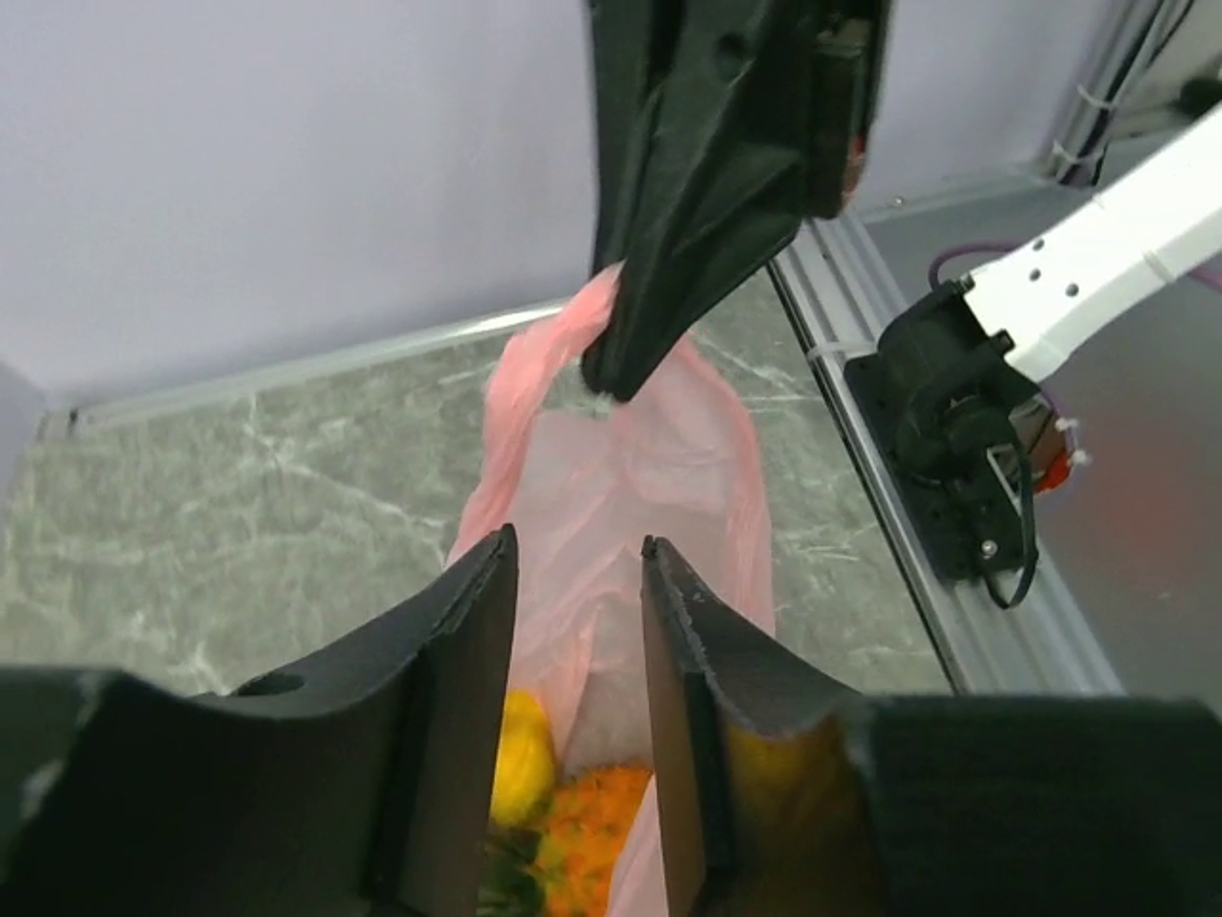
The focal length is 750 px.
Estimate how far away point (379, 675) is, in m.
0.08
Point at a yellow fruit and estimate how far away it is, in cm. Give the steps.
Position in the image: (524, 782)
Edges: (518, 826), (536, 699)
Apparent size = sqrt((536 - 518)**2 + (826 - 699)**2) = 128 px
True size ~ 6.9 cm
Distance = focal length * true size / apparent size = 750 * 6.9 / 128 = 40.4 cm
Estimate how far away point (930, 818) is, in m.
0.03
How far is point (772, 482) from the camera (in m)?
0.57
